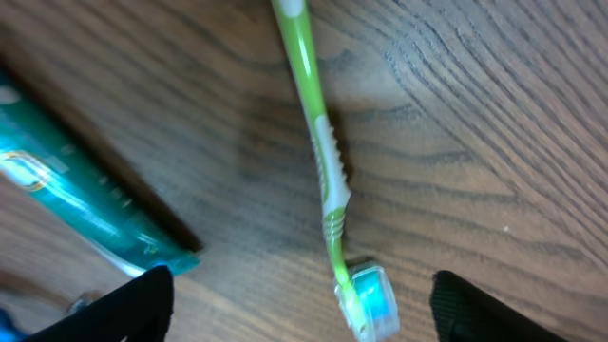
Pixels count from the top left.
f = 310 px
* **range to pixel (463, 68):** 110 millimeters
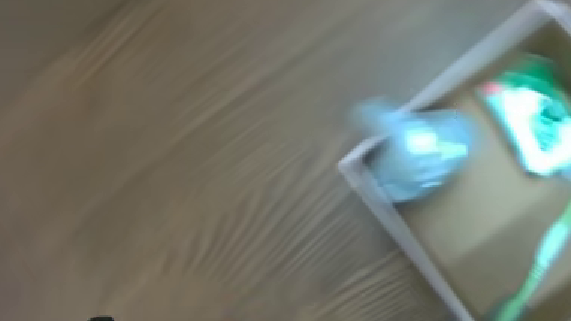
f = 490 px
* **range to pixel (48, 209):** 558 millimeters
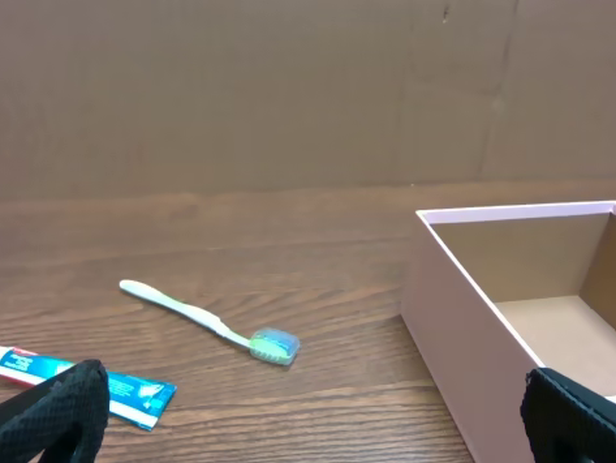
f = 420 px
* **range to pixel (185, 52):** 516 millimeters
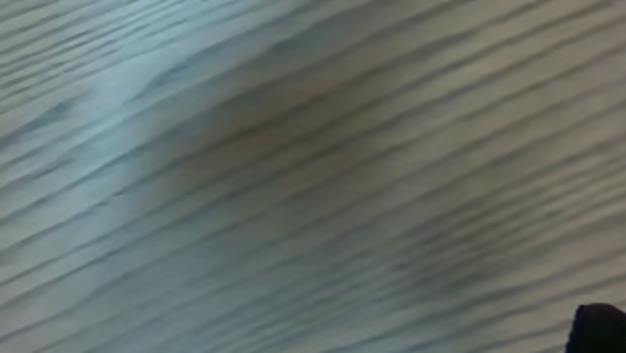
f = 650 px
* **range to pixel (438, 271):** 261 millimeters
